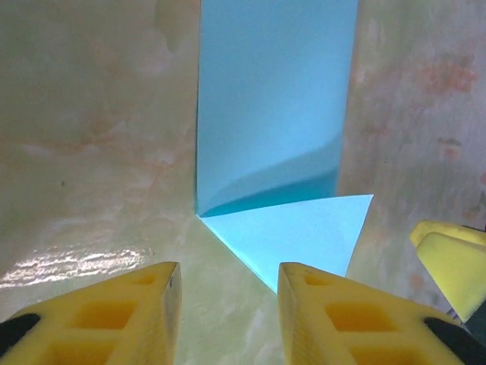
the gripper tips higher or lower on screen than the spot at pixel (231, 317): Higher.
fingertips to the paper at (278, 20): 103 mm.
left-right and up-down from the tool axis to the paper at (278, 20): Right by 20 mm, up by 43 mm.
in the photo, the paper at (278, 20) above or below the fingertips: Above.
